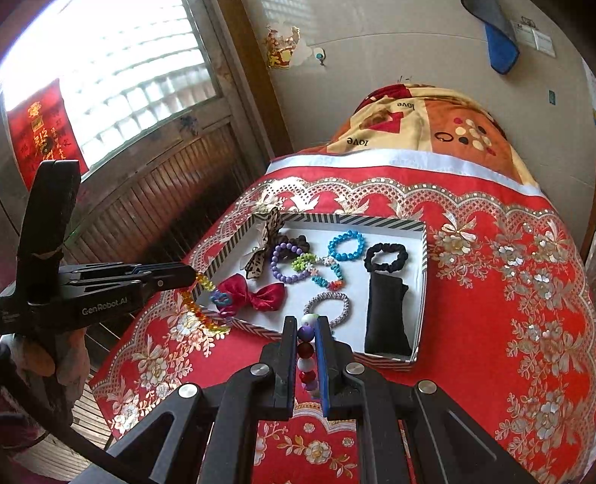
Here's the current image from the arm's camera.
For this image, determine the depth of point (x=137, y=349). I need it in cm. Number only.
32.1

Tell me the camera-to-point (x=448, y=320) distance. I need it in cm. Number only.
23.3

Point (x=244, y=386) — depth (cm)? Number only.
6.4

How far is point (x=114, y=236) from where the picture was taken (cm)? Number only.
43.2

